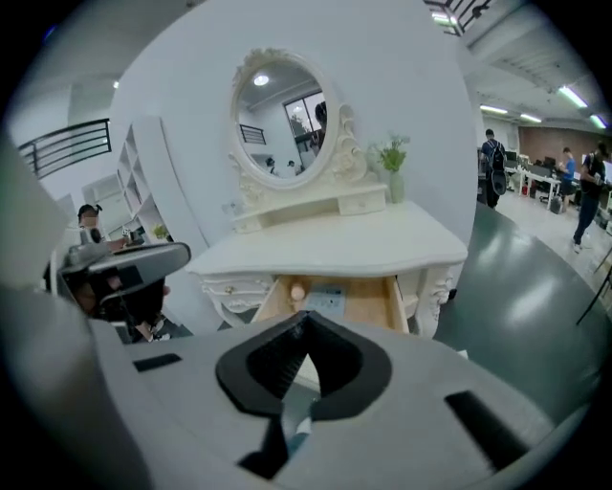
How far is the printed card located at (x=326, y=300) located from the point at (x=221, y=291)? Roughly is fine. Tell me briefly.
Answer:
Roughly 426mm in a straight line.
Tell me the distance between the camera and the printed card located at (x=326, y=300). Roughly is fine. Tell me briefly.
Answer:
Somewhere near 378mm.
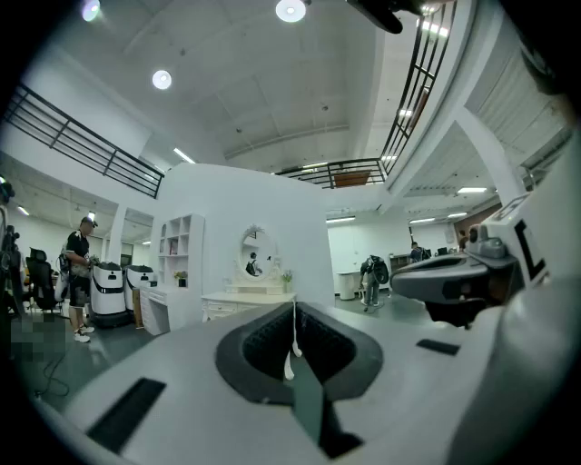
How far is the point at (x=225, y=175) located from the drawer located at (x=223, y=309)? Roughly is fine. Tell me briefly.
Answer:
Roughly 2130mm in a straight line.
Tell me the distance between the camera and the point at (x=225, y=175). Roughly is fine. Tell me briefly.
Answer:
Somewhere near 2215mm.
